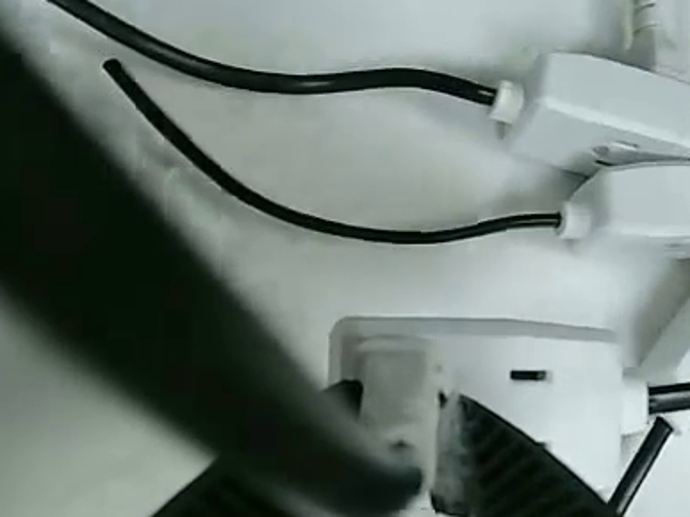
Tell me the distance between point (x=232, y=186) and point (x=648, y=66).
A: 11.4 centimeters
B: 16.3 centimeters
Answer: A
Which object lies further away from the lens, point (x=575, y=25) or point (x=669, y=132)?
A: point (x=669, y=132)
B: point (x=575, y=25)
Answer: B
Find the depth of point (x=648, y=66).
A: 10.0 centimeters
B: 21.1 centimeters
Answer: B
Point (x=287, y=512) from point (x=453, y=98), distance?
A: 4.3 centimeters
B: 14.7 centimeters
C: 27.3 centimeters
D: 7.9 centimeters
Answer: B
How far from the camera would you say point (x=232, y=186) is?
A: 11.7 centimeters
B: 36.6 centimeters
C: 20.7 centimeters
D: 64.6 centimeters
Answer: C
